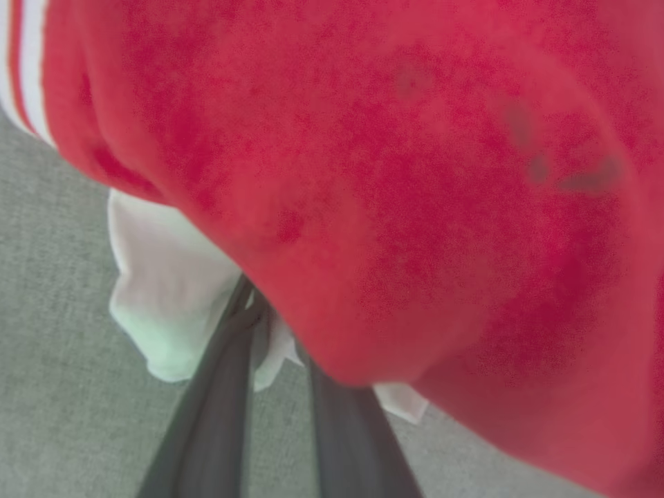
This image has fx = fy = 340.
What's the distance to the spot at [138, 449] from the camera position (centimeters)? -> I'd estimate 9.1 centimeters.
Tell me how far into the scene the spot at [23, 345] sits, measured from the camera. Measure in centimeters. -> Somewhere near 7.9 centimeters.
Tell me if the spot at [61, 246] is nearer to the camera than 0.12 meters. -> yes
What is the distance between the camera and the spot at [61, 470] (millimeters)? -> Estimated at 91 millimeters.
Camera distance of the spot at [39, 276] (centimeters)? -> Looks like 7.4 centimeters.
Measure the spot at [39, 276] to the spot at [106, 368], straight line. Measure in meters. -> I'd say 0.029 meters.
